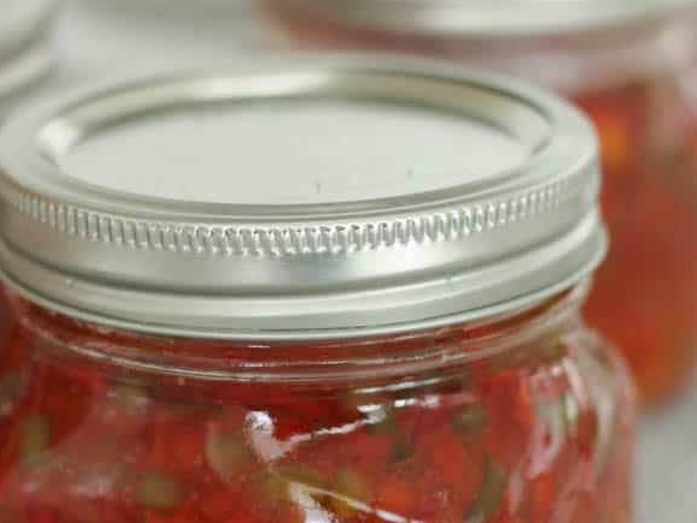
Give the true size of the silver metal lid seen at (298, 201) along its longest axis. Roughly 2.8 inches
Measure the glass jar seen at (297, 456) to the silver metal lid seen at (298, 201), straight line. Roughly 1.2 inches
